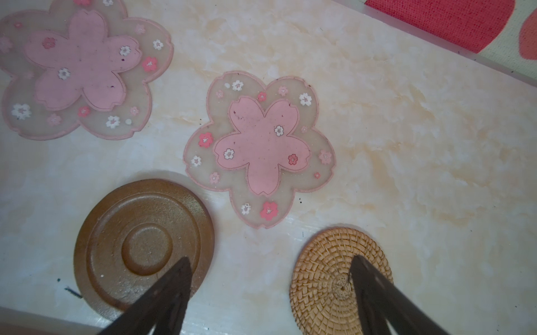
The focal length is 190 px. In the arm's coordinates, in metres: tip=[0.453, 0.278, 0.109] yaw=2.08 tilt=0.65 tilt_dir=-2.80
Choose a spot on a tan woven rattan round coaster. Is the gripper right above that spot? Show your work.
Tan woven rattan round coaster: pixel (325, 261)
Spot straight below the gripper: (257, 232)
Offset right in the image ≈ 0.068 m
Offset up in the image ≈ -0.028 m
Image right, in the arm's axes = (cos(yaw), sin(yaw)) = (cos(2.08), sin(2.08)) = (-0.487, 0.873)
Image up, in the arm's axes = (-sin(yaw), cos(yaw)) = (-0.873, -0.487)
Move = offset right × image right + offset up × image up = 0.068 × (-0.487, 0.873) + (-0.028) × (-0.873, -0.487) = (-0.009, 0.073) m
New position = tip + move = (0.453, 0.278) + (-0.009, 0.073) = (0.444, 0.351) m
Length of the move = √((-0.009)² + 0.073²) = 0.074 m
Lined up (within 0.02 m)? 0.074 ≥ 0.02, so no
